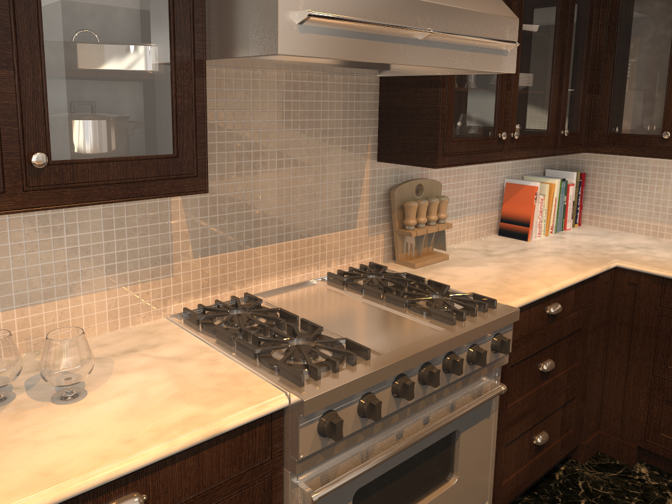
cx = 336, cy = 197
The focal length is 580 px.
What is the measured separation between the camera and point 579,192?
125 inches

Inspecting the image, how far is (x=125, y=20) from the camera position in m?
1.30

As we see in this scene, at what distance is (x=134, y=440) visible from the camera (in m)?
1.15

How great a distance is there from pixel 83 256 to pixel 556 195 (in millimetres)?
2293

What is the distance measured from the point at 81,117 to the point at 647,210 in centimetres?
279

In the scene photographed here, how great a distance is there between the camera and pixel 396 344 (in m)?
1.61

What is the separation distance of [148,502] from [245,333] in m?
0.54

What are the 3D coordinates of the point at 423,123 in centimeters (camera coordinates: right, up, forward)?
(32, 27, 213)

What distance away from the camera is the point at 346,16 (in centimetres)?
133

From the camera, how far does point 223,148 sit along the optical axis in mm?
1844

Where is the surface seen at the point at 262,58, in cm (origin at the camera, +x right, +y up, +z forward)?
(-23, 43, 177)

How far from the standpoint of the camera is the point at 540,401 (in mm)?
2249

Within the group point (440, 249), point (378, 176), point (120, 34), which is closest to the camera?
point (120, 34)

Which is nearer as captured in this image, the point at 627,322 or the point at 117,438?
the point at 117,438

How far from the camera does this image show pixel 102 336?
1.64 m

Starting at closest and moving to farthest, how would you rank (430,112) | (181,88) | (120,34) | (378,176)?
(120,34)
(181,88)
(430,112)
(378,176)

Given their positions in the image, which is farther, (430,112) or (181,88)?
(430,112)

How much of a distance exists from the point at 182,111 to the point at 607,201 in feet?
8.36

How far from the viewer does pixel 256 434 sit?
1.31 meters

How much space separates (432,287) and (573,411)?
0.99 m

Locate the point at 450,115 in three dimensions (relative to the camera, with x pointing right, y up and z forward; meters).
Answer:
(0.42, 0.30, 2.12)

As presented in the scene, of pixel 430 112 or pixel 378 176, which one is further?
pixel 378 176

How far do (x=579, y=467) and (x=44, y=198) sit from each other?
8.05 feet
